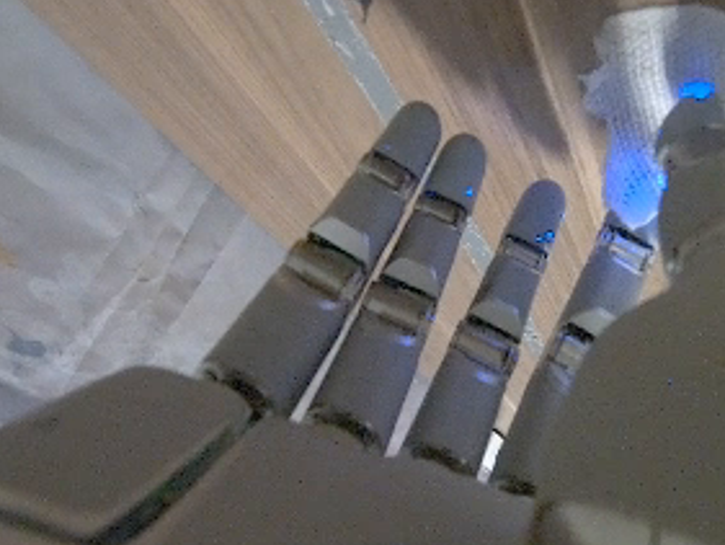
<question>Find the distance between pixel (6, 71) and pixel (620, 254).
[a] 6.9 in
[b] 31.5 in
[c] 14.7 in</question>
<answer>c</answer>
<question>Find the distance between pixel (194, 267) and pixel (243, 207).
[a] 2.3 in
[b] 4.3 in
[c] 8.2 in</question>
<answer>a</answer>
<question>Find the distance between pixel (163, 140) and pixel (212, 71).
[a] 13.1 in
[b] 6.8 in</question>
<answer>b</answer>
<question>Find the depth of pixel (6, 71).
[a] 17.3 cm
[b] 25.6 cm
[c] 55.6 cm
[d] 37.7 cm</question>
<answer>d</answer>
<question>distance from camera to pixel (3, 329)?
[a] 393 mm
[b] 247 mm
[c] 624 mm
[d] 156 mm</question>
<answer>a</answer>
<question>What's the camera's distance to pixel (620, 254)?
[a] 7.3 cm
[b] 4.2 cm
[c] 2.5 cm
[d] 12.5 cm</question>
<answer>d</answer>
